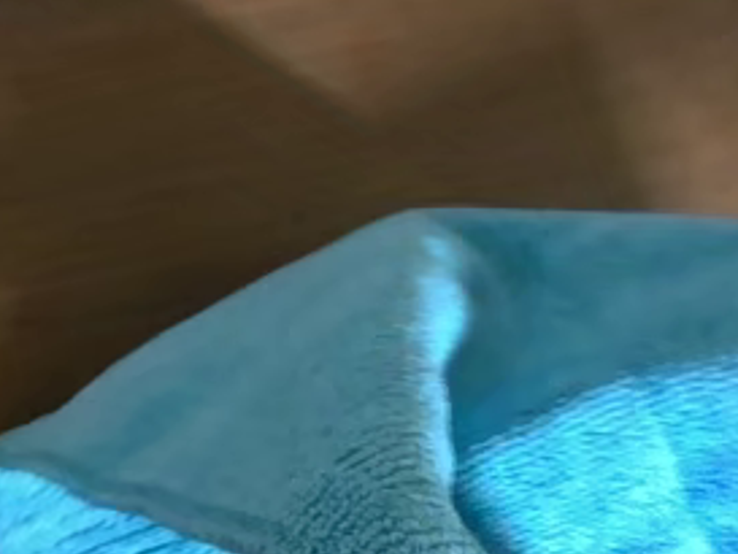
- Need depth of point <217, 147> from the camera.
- approximately 30.6 cm
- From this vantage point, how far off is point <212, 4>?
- approximately 31.1 cm
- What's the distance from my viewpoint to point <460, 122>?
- approximately 35.3 cm
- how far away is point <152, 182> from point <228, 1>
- approximately 7.1 cm
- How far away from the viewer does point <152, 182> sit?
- approximately 29.4 cm
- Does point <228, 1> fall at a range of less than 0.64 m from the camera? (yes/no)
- yes
